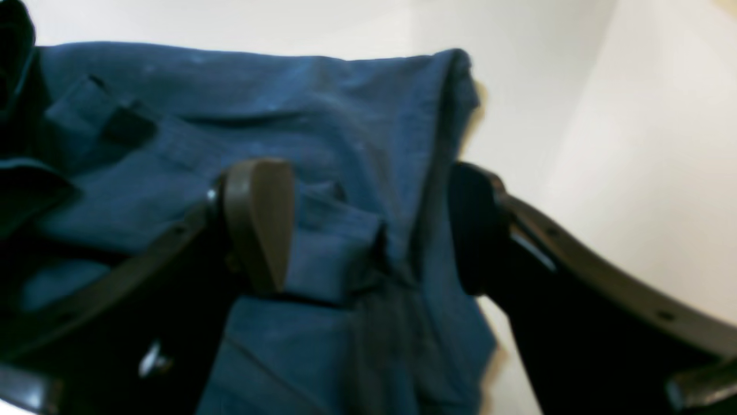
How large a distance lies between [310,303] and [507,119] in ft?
0.53

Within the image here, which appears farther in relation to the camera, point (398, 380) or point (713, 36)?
point (713, 36)

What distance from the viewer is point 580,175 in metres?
0.19

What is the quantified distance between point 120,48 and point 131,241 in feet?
0.35

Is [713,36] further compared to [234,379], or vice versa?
[713,36]

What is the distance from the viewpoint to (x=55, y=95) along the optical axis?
0.524 feet

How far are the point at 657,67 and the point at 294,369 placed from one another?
30.6cm

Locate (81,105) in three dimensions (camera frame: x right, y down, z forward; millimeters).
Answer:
(-138, -49, 150)

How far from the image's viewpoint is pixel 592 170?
0.20 meters

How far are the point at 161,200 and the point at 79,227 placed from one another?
0.04m

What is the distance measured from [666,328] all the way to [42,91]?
253mm

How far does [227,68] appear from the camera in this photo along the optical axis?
0.578ft

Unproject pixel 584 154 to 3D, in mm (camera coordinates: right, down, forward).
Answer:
(135, -33, 197)

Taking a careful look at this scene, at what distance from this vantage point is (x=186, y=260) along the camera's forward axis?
70 mm

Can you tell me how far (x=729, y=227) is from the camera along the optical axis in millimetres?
196

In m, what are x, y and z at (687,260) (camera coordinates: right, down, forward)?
(0.191, 0.032, 0.187)

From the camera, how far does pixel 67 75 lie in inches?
6.37

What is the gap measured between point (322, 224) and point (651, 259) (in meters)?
0.19

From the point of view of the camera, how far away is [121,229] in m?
0.15

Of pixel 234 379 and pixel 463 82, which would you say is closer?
pixel 234 379

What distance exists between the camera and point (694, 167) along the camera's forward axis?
0.669 feet
